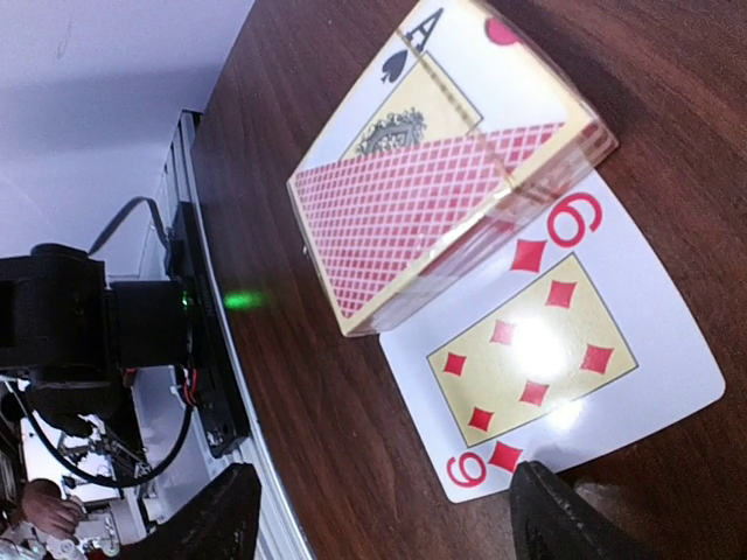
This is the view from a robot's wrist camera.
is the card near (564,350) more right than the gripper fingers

Yes.

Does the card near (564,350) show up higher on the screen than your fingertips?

Yes.

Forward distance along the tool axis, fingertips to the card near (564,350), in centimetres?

1.1

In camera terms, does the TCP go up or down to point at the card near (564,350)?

up

